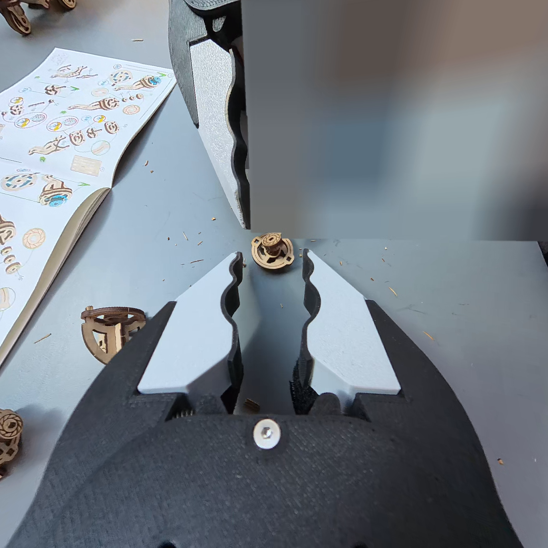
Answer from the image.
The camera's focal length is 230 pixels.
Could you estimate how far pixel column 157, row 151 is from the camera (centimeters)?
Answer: 19.9 centimeters
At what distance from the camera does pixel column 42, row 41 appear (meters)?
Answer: 0.248 meters
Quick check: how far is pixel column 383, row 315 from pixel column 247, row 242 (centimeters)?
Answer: 11.1 centimeters
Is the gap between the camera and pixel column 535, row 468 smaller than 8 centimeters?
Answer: no
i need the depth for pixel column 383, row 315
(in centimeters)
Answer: 8.6 centimeters
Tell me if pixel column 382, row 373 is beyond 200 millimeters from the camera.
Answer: no
